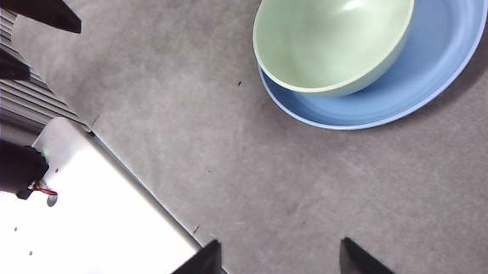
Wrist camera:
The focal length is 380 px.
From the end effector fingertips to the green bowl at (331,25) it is two hundred ninety-nine millimetres.
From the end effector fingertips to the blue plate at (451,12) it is two hundred ninety-two millimetres.
